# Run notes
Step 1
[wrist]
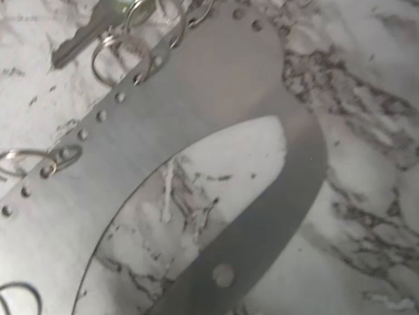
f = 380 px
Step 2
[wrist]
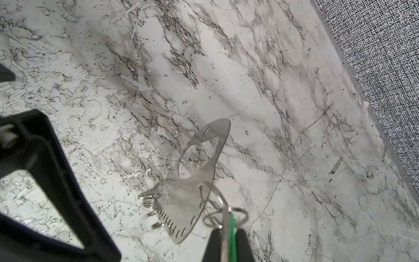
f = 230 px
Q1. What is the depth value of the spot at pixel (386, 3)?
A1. 38.2cm

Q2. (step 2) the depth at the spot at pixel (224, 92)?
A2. 38.6cm

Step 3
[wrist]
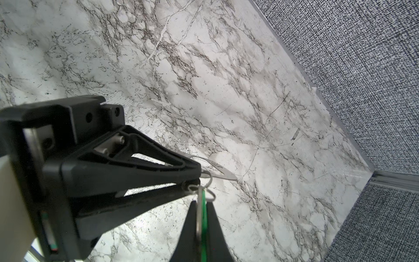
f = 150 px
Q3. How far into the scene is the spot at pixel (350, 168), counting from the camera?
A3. 47.3cm

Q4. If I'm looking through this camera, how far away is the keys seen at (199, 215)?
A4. 7.7cm

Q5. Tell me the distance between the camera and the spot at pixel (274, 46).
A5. 45.2cm

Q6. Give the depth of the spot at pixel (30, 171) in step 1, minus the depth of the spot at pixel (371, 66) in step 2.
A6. -32.5cm

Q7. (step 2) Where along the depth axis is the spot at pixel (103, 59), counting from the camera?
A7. 33.7cm

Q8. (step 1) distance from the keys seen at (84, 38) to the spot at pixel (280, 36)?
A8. 7.8cm

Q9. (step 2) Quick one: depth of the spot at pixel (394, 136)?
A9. 50.0cm

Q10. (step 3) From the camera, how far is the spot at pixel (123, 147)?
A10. 11.8cm

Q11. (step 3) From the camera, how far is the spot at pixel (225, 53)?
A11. 41.2cm

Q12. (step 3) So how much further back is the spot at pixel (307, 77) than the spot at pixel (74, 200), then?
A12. 40.9cm

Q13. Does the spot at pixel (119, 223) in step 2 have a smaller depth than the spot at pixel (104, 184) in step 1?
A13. No

